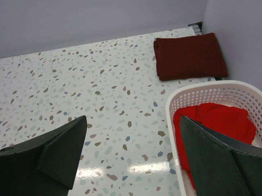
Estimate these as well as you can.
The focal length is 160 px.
Along the optical axis, point 137,57 is offset behind point 217,82 by twenty-three centimetres.
In this image, the depth of the bright red t-shirt seen at 217,121 is roughly thirty-nine centimetres.
The camera sees the white slatted basket seen at 204,89 at a depth of forty-three centimetres.
The image puts point 16,31 at a depth of seventy-one centimetres.
The depth offset of point 139,45 relative to point 146,117 is nineteen centimetres.
Point 136,180 appears at a camera distance of forty centimetres.
Relative to the camera, point 29,39 sits at a depth of seventy-five centimetres.
